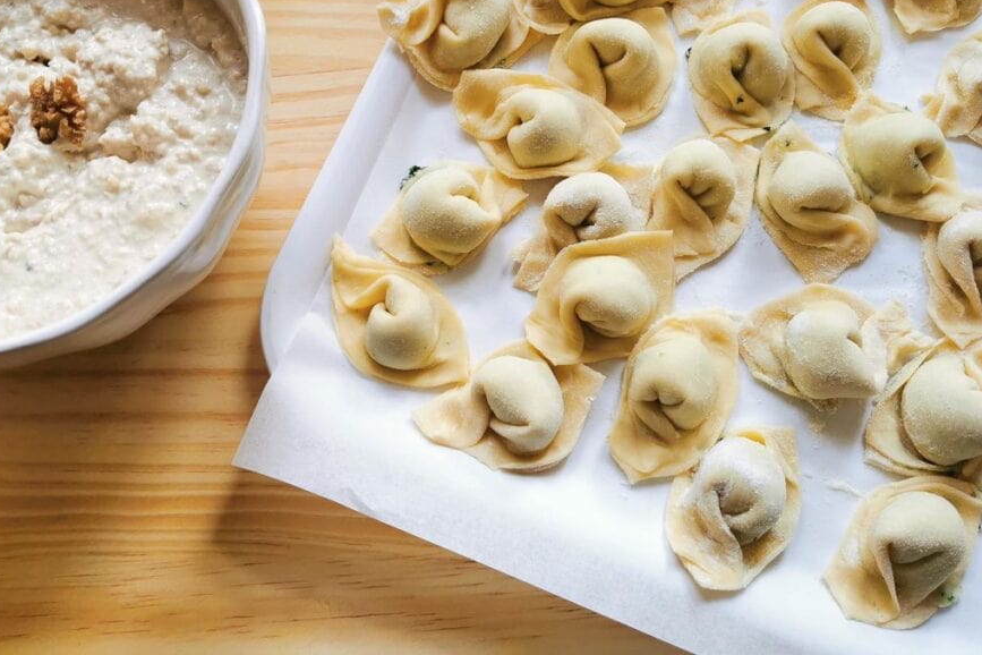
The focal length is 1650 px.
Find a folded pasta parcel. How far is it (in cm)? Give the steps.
Position in the image: (514, 411)
Endpoints: (419, 427), (595, 393)
Apparent size = √((595 − 419)² + (427 − 393)²) = 179 px
True size ≈ 5.3 cm
Distance = focal length × true size / apparent size = 1650 × 5.3 / 179 = 48.9 cm
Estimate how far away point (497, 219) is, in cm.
50.9
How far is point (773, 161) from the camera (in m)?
0.52
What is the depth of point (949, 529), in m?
0.47
